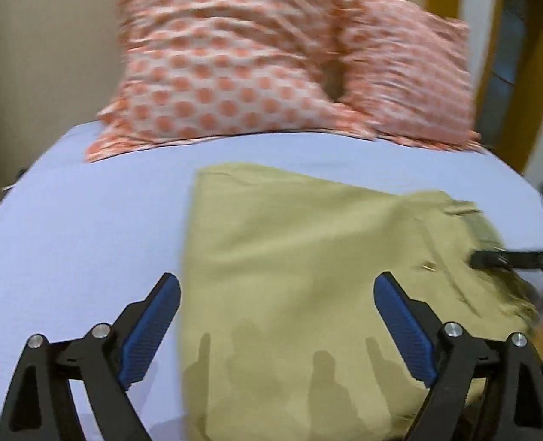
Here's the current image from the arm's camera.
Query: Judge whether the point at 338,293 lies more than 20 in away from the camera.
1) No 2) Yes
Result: 1
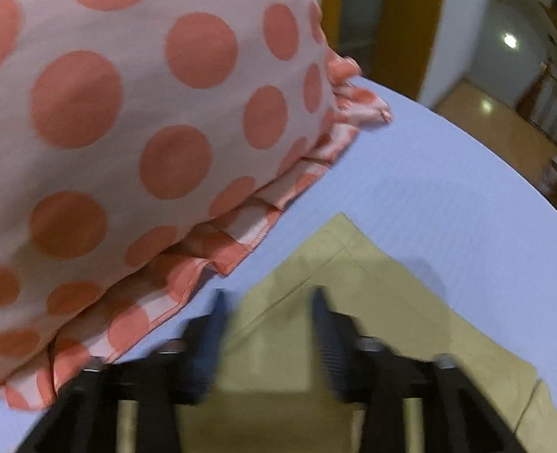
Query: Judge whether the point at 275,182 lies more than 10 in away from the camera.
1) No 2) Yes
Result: 1
